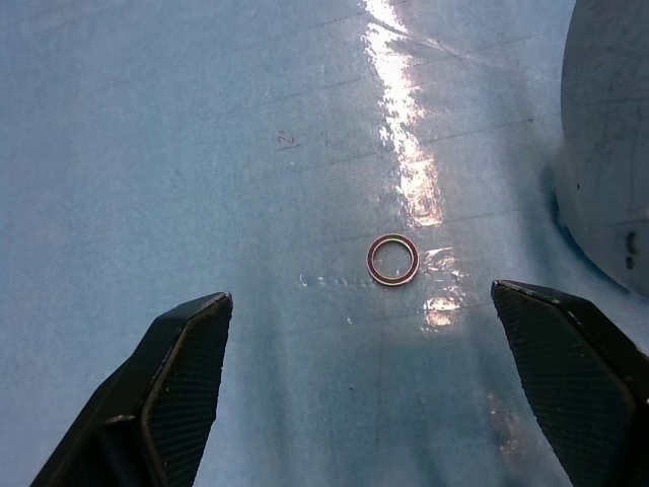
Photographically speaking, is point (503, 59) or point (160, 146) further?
point (160, 146)

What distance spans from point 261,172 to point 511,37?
117 mm

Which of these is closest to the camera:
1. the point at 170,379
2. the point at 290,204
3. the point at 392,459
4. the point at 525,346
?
the point at 170,379

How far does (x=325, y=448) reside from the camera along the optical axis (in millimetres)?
147

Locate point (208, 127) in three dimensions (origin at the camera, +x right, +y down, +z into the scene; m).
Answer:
(-0.054, -0.056, 0.183)

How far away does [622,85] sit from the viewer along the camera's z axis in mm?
80

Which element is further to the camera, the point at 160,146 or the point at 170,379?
the point at 160,146

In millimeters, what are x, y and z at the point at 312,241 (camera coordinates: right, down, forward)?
(-5, -2, 163)

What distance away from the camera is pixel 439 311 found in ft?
0.484

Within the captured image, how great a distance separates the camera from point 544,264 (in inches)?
5.59

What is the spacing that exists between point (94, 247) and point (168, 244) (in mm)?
39

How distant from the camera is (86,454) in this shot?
56 millimetres

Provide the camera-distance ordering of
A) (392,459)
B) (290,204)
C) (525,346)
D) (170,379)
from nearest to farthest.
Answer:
(170,379)
(525,346)
(392,459)
(290,204)

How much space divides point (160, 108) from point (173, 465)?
0.557ft

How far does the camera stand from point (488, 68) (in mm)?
159

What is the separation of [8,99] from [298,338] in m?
0.208

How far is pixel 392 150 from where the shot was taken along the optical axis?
0.163 metres

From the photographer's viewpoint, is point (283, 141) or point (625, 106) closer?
point (625, 106)

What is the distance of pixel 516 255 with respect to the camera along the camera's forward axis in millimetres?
145

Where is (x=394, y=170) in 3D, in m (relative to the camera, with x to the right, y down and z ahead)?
(0.028, -0.031, 0.161)

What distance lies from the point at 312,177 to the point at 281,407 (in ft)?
0.305

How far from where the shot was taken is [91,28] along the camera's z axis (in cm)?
21.1

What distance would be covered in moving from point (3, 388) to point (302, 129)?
182 millimetres
